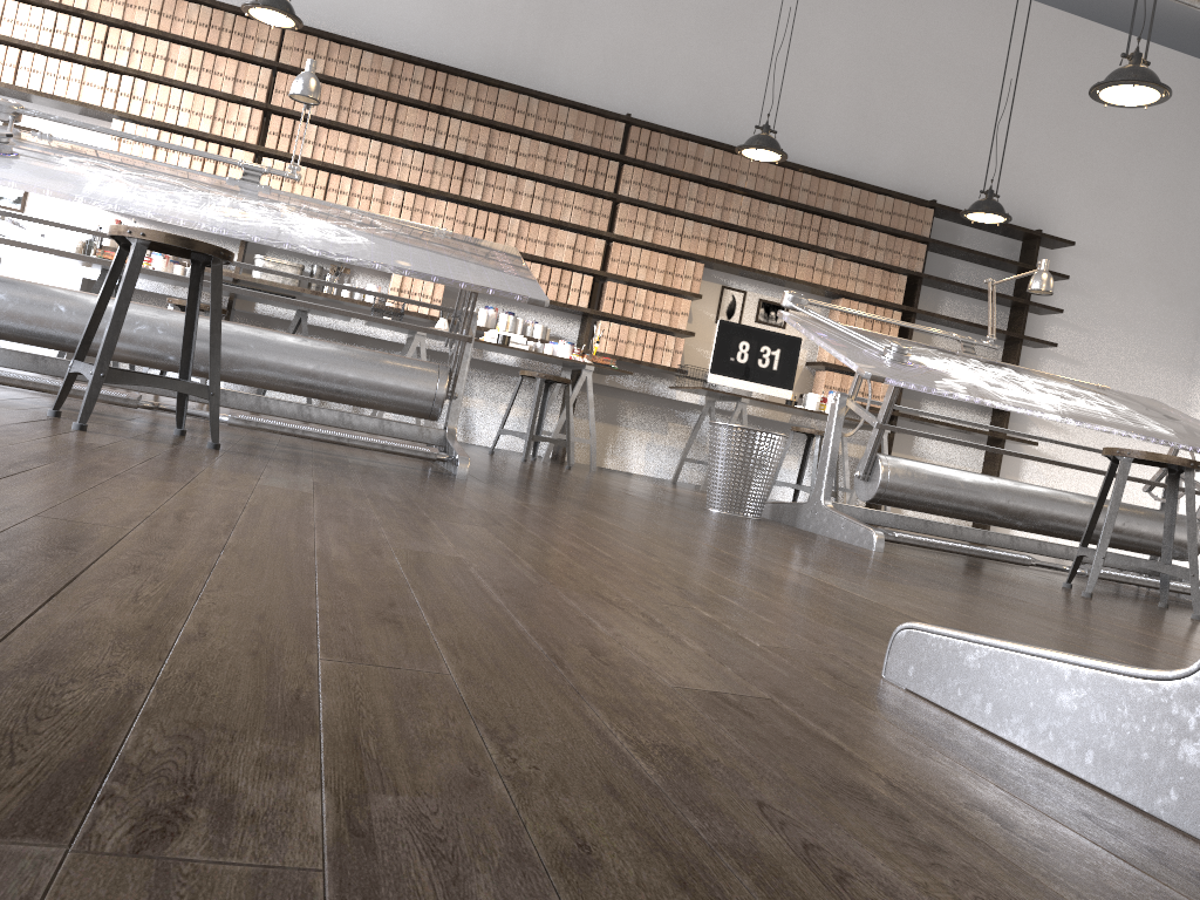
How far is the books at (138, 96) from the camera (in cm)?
644.4
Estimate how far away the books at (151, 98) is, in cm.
646.6
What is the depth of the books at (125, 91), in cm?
642.1
